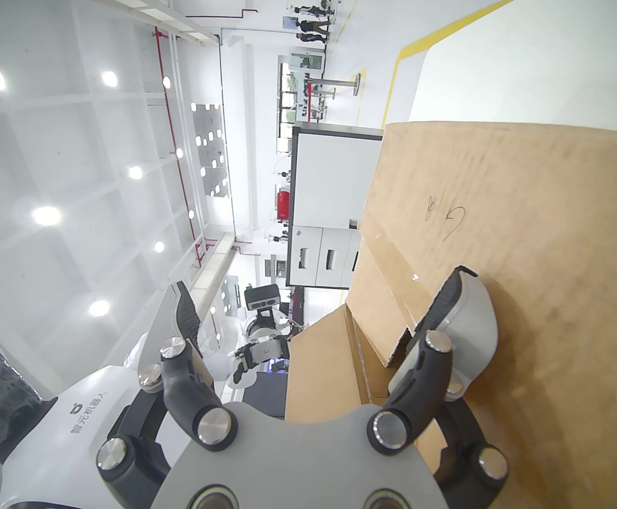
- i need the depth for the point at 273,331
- Estimated at 0.45 m.
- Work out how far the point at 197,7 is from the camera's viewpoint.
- 4.11 m or so.
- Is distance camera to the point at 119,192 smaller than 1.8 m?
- no
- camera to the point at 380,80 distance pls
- Close to 2.27 m.
